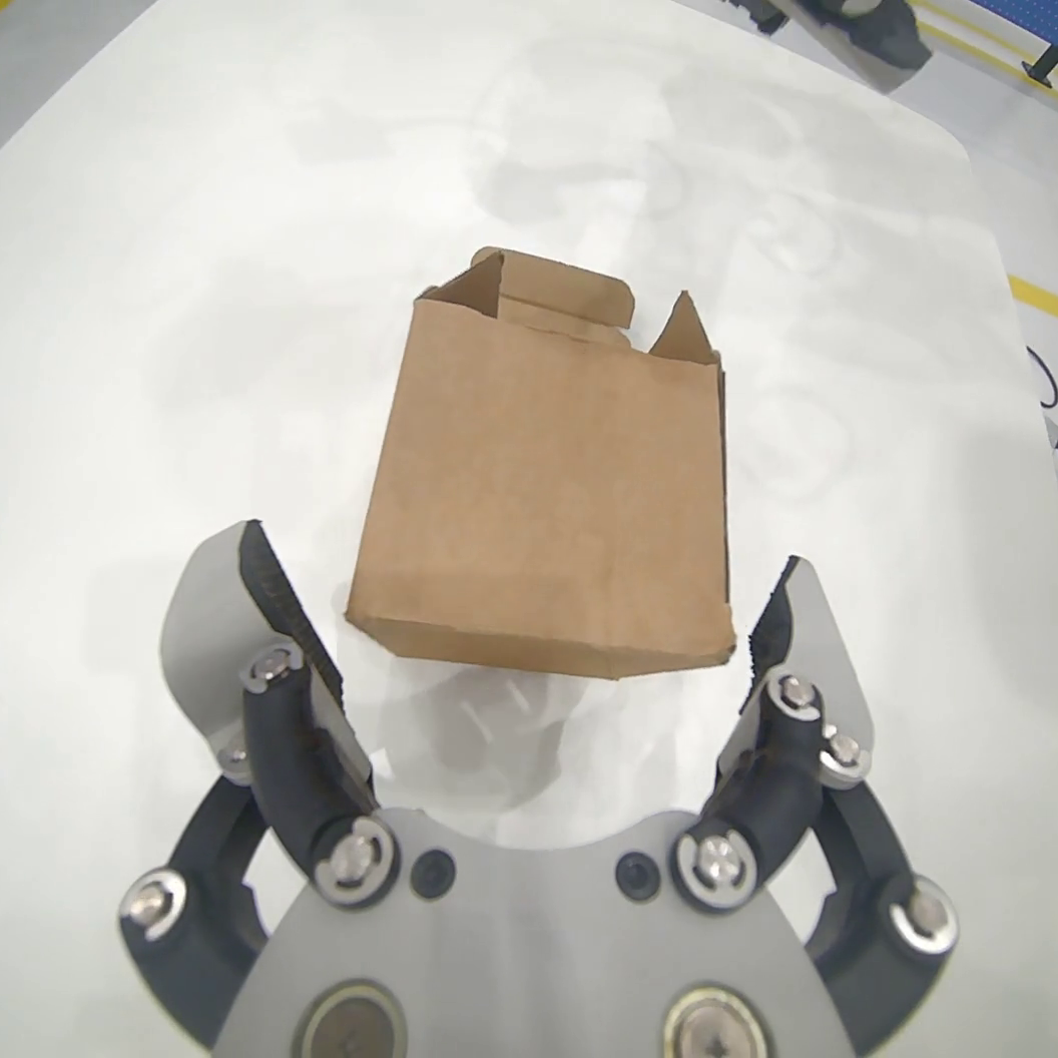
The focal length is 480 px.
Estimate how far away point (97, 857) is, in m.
0.13
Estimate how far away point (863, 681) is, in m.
0.20
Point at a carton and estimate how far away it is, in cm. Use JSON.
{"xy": [551, 502], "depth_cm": 10.3}
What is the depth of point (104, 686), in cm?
14.5
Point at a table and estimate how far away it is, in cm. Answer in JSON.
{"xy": [130, 302], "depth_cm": 18.8}
